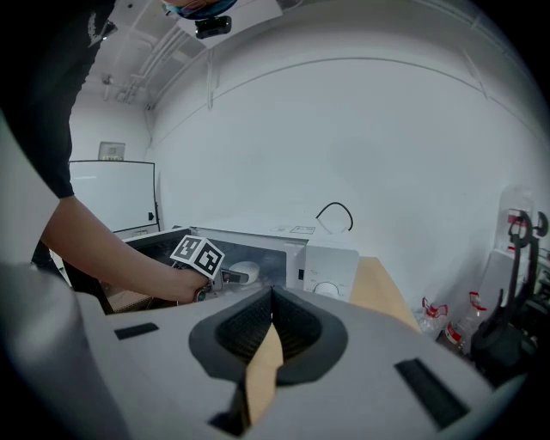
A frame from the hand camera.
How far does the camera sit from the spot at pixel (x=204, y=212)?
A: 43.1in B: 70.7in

A

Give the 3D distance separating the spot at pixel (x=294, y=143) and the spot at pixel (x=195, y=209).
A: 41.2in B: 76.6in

A

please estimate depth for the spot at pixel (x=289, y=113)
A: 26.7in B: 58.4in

A

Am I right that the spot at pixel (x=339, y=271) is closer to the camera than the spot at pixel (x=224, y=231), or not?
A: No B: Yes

B

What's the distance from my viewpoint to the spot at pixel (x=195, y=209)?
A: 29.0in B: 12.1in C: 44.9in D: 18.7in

C

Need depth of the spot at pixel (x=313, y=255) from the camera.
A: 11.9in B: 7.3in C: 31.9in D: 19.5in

B

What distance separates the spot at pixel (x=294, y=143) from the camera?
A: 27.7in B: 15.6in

A

